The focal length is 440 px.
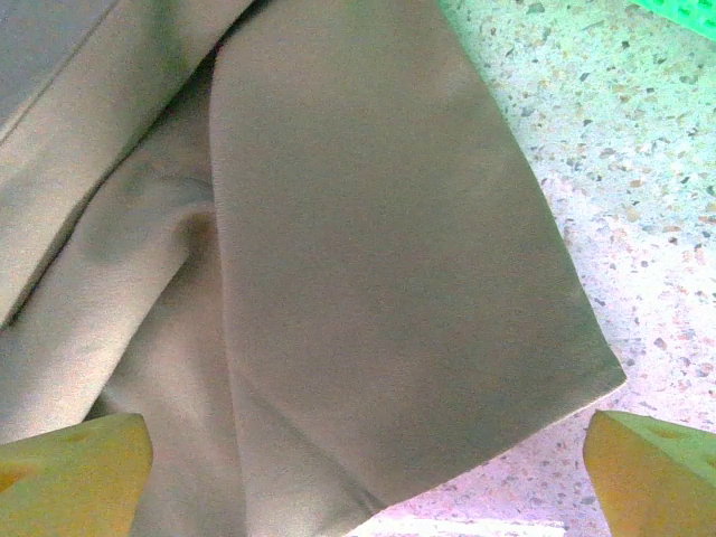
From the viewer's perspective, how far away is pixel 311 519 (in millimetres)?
156

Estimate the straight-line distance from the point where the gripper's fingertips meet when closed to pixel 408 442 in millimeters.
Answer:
62

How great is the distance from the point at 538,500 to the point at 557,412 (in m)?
0.038

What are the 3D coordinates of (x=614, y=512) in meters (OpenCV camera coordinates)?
(0.050, 0.047, 0.085)

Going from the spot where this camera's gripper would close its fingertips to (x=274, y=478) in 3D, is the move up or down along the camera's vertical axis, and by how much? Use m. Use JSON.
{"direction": "down", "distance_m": 0.039}

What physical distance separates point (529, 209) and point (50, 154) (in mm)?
165

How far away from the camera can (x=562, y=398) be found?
13.4 cm

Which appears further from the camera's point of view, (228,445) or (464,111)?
(228,445)

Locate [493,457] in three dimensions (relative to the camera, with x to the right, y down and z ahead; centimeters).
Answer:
(4.3, 6.0, 14.1)

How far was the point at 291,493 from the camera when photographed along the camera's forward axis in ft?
0.512

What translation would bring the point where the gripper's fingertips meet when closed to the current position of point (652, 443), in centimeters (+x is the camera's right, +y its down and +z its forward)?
(4.8, -0.6, -1.9)

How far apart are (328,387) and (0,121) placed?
0.143 m

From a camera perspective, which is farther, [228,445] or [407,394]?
[228,445]

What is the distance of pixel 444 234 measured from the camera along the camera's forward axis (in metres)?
0.147

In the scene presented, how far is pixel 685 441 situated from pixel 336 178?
11.9 cm

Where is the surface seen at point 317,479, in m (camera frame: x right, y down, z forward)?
(-0.015, 0.074, 0.156)

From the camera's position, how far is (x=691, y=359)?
0.134 meters

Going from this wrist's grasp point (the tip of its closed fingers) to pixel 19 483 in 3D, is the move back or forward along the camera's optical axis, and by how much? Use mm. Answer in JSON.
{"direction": "back", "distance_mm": 29}

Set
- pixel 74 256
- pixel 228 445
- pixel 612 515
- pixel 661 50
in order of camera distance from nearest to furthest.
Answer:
pixel 612 515, pixel 661 50, pixel 74 256, pixel 228 445

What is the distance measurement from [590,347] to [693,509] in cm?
7.3

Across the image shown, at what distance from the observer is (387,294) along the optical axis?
0.150m

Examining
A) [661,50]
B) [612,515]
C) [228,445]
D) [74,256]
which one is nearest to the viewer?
[612,515]

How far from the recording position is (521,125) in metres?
0.151

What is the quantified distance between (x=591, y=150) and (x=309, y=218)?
0.097 meters

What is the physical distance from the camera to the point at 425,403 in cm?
14.7

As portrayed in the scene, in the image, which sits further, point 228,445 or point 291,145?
point 228,445

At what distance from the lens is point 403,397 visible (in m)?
0.148
